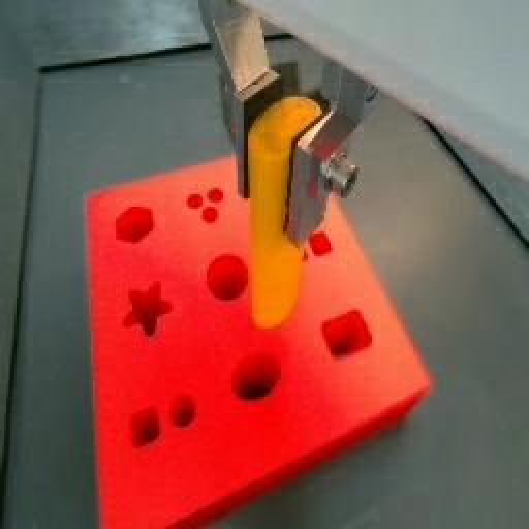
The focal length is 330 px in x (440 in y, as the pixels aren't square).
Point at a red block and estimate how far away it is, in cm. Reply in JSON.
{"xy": [203, 410], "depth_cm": 21.8}
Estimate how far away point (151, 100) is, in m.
0.470
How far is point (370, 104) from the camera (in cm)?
9.6
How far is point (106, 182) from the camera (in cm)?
38.5
